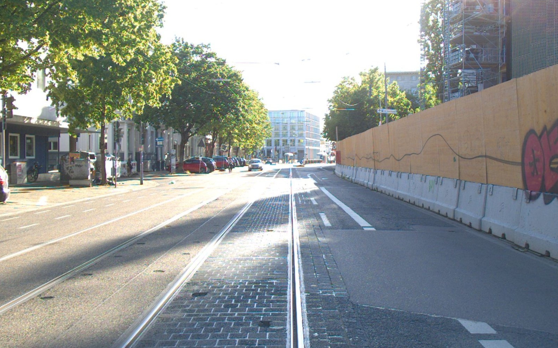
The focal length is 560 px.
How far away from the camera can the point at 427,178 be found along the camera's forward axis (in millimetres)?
18023

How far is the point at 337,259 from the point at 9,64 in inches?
597

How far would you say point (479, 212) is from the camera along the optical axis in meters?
12.9

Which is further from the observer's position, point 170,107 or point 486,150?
point 170,107

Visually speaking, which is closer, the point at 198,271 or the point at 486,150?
the point at 198,271

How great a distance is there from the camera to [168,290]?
674cm

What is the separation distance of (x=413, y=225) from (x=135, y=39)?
11.4 m

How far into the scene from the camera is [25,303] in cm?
635

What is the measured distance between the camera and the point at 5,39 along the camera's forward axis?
17919mm

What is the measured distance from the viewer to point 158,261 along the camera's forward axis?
846cm

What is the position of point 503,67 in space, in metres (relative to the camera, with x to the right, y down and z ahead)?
(17.80, -8.10, 43.91)

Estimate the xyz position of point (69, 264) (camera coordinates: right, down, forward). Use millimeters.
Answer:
(-3055, 1265, 8436)

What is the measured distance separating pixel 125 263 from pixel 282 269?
93.0 inches

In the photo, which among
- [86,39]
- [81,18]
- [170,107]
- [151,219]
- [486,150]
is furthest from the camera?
[170,107]

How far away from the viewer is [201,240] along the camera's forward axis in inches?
417

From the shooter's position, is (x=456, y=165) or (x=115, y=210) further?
(x=115, y=210)

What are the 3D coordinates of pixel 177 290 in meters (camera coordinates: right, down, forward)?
(-1.20, 1.32, 6.78)

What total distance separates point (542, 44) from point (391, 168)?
67.9 ft

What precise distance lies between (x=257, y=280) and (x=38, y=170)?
29.7m

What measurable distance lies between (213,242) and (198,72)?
41.2m

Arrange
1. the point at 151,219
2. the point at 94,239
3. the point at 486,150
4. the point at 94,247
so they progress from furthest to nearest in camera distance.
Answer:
the point at 151,219
the point at 486,150
the point at 94,239
the point at 94,247

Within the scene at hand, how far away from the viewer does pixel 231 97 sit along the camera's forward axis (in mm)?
53991

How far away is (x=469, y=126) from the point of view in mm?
13614
